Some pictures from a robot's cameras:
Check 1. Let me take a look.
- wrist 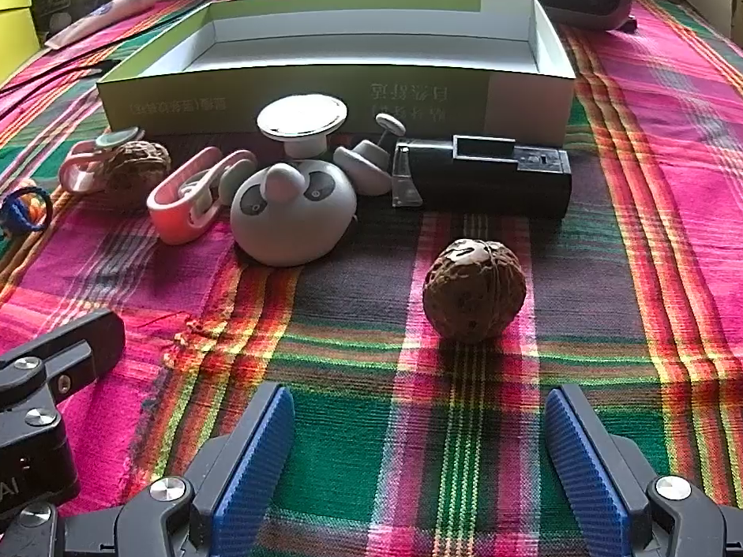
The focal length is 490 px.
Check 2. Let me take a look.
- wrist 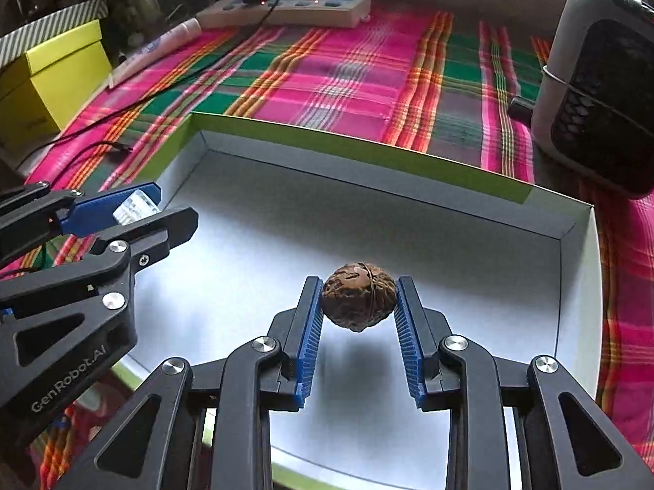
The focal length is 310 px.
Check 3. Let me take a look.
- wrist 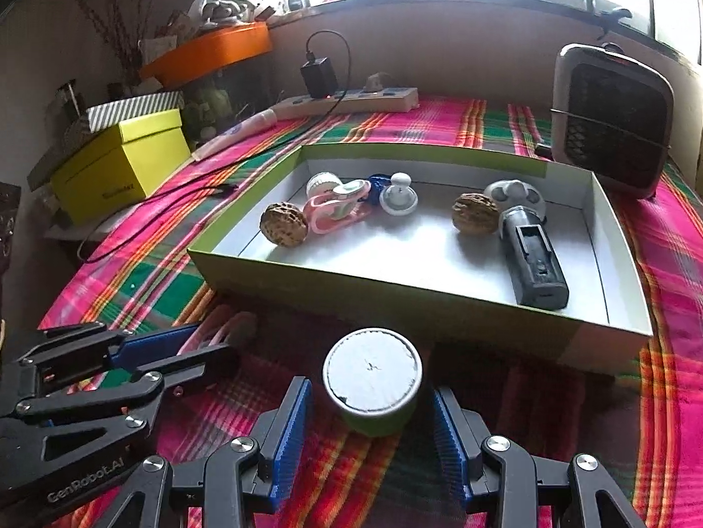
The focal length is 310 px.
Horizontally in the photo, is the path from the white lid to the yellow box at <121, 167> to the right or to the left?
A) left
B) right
A

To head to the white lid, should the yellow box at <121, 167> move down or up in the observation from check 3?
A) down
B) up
A

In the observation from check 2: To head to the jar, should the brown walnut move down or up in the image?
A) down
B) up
B

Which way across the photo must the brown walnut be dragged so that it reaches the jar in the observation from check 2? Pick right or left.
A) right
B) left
B

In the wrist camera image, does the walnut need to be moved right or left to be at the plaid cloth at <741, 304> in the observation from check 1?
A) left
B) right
B

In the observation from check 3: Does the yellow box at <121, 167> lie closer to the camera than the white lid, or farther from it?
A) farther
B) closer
A

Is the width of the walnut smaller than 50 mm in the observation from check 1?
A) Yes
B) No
A

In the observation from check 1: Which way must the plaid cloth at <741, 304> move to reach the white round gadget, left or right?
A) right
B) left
B

